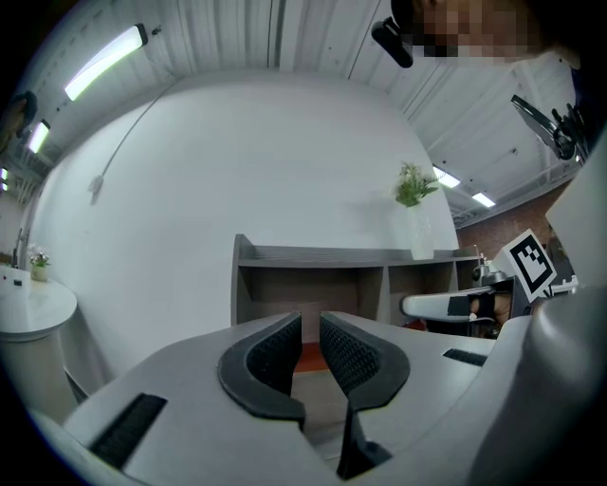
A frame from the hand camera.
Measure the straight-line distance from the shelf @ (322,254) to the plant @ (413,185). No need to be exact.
35 centimeters.
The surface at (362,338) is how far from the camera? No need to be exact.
6 centimeters.
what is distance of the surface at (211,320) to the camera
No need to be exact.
32 centimeters.
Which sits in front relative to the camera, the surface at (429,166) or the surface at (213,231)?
The surface at (213,231).
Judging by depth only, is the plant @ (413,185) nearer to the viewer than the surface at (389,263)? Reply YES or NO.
NO.
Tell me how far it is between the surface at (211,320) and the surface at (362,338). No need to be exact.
42 centimeters.
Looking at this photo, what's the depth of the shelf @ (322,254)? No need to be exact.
40 centimeters.
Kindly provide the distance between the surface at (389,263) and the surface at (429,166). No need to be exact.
83 centimeters.
